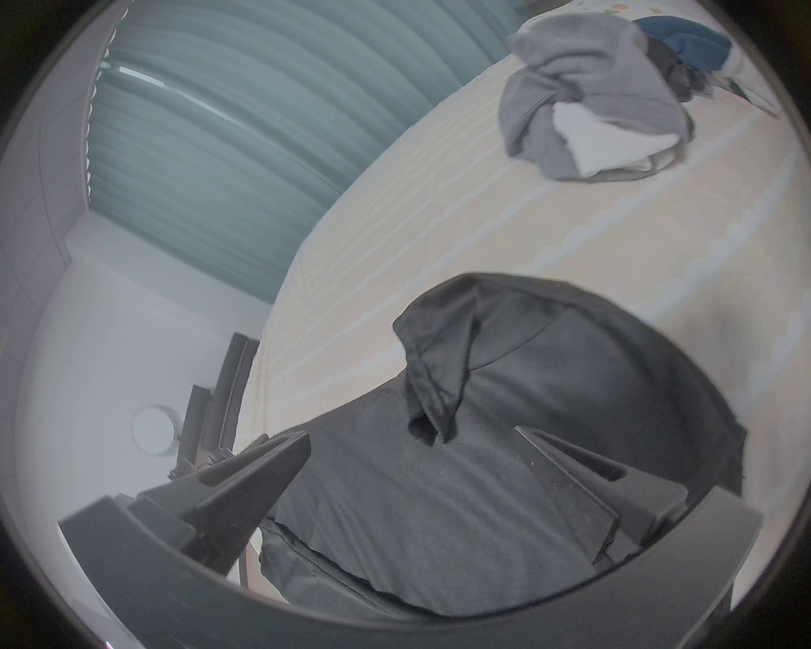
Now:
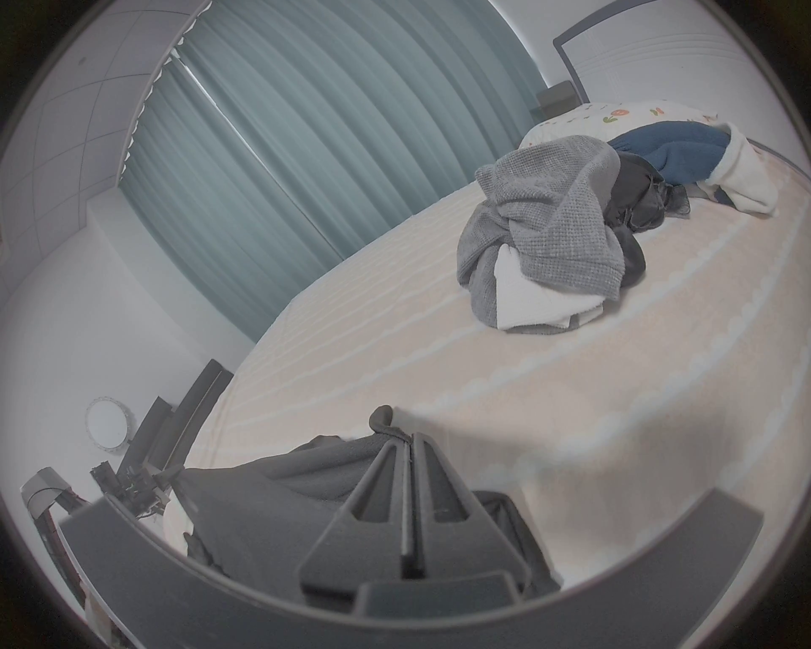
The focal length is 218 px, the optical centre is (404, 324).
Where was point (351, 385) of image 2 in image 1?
[412, 282]
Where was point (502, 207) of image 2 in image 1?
[550, 65]
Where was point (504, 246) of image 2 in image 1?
[559, 103]
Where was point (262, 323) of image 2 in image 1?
[275, 281]
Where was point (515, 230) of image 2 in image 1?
[577, 77]
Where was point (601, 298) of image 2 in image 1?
[676, 137]
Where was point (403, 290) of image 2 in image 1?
[437, 182]
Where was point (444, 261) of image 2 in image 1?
[477, 144]
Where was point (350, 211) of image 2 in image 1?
[338, 141]
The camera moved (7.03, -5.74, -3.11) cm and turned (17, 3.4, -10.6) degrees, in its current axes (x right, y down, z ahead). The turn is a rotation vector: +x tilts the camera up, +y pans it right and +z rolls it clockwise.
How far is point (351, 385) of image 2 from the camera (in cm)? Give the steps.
Same point in image 1: (412, 282)
Lens distortion: small
Corrected for the turn = (412, 282) rotated by (-17, -3.4, 10.6) degrees = (401, 348)
Shift in x = 401 - 351 = 50 px
Pixels from centre = 401 - 404 = -3 px
Depth = (focal length * move right - pixels from centre * move ahead) / shift = (218 * 7.03 - (-3) * (-3.11)) / 50 = (1532.54 - 9.33) / 50 = 1523.21 / 50 = 30.5 cm
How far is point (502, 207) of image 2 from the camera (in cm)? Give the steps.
Same point in image 1: (550, 65)
Lens distortion: too large to triangulate
Depth ≈ 20.5 cm
